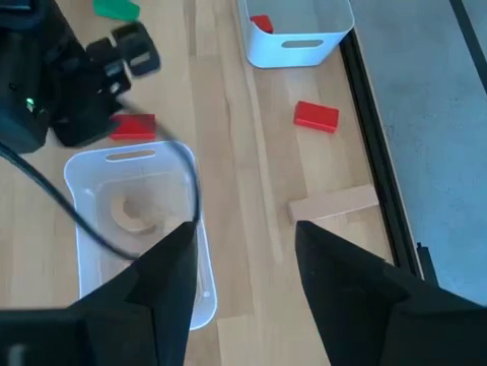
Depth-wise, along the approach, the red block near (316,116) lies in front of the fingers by 0.377 meters.
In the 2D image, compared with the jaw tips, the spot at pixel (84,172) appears higher.
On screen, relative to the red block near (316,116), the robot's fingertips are lower.
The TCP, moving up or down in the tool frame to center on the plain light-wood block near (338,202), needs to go 0.126 meters down.
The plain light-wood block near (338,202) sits 0.361 meters from the gripper's fingertips.
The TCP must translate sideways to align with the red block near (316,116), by 0.126 meters right.
